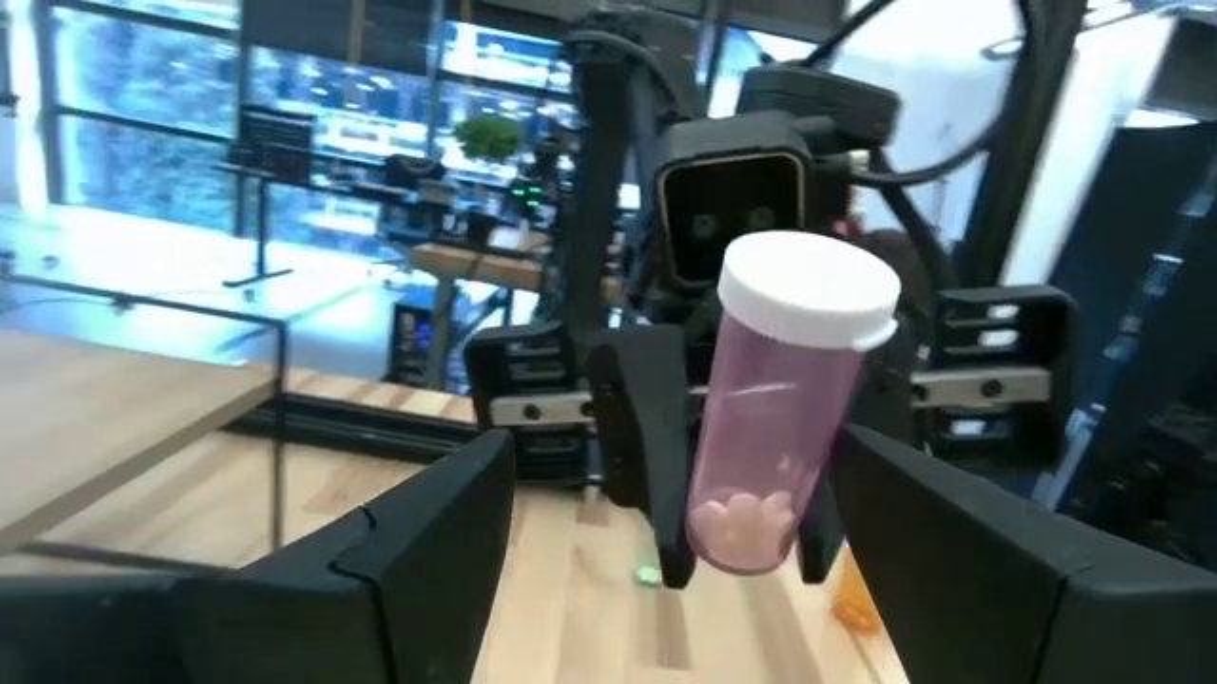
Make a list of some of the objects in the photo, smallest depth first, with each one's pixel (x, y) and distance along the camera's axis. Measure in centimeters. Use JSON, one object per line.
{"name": "wooden board", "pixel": [82, 420], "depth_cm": 27.8}
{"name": "wooden workbench", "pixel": [569, 608], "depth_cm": 43.5}
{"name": "wooden board", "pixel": [310, 382], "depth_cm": 71.3}
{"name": "standing desk", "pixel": [445, 263], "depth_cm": 191.9}
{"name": "green potted plant", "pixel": [491, 137], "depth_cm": 194.5}
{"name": "black computer tower", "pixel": [409, 339], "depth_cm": 245.3}
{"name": "black computer monitor", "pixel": [278, 143], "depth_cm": 373.7}
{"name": "standing desk", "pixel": [265, 181], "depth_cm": 384.7}

